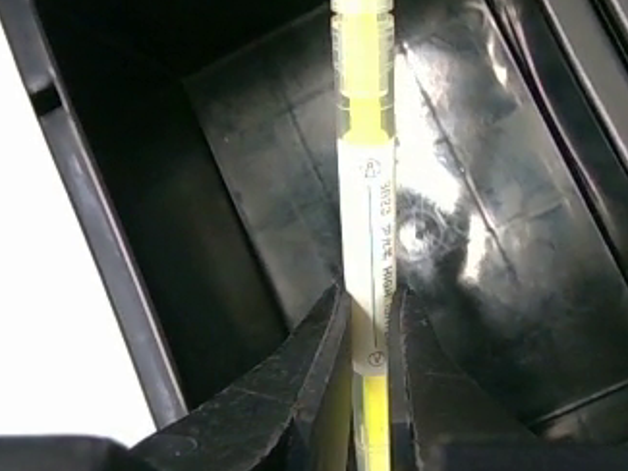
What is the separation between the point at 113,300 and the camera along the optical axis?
168 mm

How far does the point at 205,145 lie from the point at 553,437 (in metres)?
0.136

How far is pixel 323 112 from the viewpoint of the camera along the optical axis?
0.771 ft

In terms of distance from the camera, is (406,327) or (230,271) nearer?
(406,327)

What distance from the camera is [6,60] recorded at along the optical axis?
271 mm

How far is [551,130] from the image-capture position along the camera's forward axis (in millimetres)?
214

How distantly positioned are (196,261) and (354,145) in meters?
0.083

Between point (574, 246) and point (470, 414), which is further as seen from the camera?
point (574, 246)

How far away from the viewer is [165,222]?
0.625 feet

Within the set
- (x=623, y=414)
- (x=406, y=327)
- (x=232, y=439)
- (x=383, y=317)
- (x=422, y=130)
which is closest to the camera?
(x=232, y=439)

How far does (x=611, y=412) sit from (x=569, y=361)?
1.8 cm

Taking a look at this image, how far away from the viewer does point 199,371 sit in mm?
174

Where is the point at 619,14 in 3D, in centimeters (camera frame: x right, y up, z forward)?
(5.8, 4.2, 13.8)

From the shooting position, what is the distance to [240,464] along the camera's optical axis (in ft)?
0.227

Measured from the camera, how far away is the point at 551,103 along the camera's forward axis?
0.185 m

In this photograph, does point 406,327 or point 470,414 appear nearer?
point 470,414

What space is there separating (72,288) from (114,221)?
0.325 ft

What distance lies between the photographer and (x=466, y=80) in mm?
223

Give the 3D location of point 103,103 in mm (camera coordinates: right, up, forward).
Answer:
(-50, 32, 187)

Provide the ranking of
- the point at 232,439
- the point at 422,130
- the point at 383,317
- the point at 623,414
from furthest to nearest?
the point at 422,130 > the point at 623,414 > the point at 383,317 > the point at 232,439

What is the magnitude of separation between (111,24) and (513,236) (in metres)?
0.124

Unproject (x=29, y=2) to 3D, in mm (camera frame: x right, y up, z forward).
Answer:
(-63, 52, 176)

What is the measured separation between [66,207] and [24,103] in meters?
0.040
